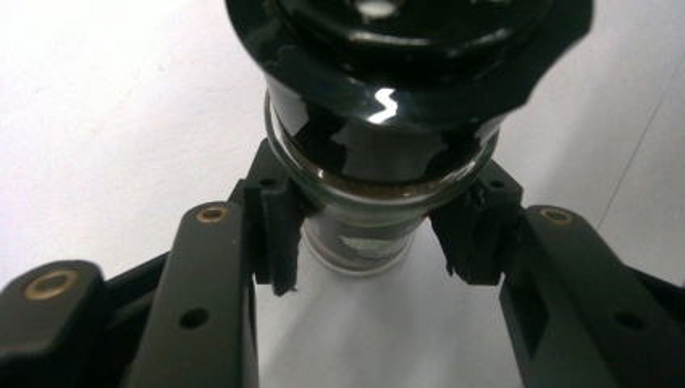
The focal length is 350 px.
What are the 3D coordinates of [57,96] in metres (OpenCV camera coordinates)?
(-0.129, -0.044, 0.157)

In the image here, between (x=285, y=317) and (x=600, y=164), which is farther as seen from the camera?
(x=600, y=164)

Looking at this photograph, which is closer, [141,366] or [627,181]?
[141,366]

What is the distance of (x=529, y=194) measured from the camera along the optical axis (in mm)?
139

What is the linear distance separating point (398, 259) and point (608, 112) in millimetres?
118

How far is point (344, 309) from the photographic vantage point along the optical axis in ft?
0.404

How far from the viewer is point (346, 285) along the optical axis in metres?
0.126

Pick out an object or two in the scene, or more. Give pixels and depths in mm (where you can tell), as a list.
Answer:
- glossy black perforated cap (404, 73): 31 mm
- small glass jar (365, 243)

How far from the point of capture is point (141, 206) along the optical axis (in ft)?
0.451

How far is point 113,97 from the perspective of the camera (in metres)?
0.157

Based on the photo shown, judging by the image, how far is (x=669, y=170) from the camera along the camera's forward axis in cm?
14.3

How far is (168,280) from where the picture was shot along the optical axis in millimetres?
39

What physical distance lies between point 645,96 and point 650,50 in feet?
0.093

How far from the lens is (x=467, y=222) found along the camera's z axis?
6.3 cm

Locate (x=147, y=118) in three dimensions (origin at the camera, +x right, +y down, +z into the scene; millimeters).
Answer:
(-85, -33, 153)

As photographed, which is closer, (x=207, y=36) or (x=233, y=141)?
(x=233, y=141)

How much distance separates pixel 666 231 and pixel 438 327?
97mm

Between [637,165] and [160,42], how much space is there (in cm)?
22.1
